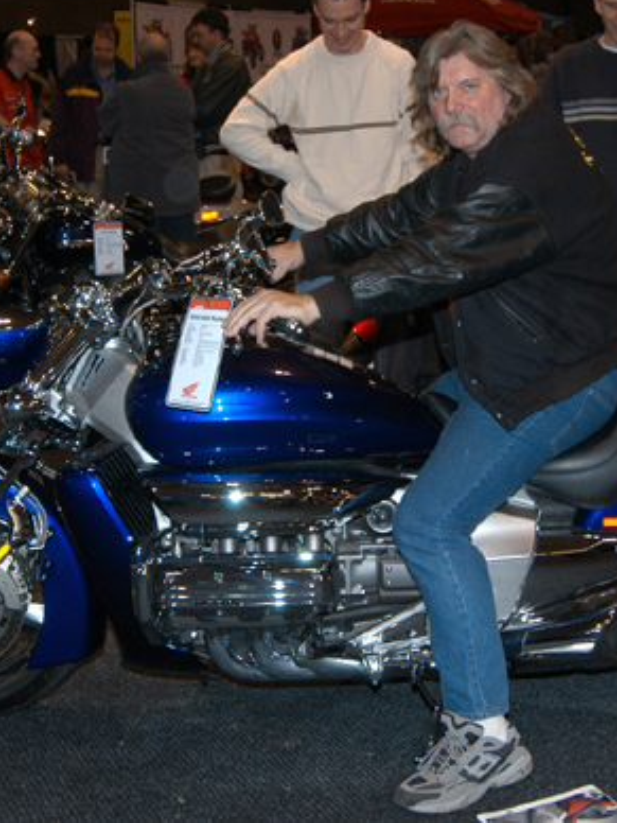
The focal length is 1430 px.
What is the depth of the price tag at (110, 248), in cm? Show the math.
Endpoints: (108, 221), (110, 276)
True size ≈ 18.5 cm
Size in pixels = sqrt((110 - 108)^2 + (276 - 221)^2) = 55 px
Depth = focal length * true size / size in pixels = 1430 * 18.5 / 55 = 481.0 cm
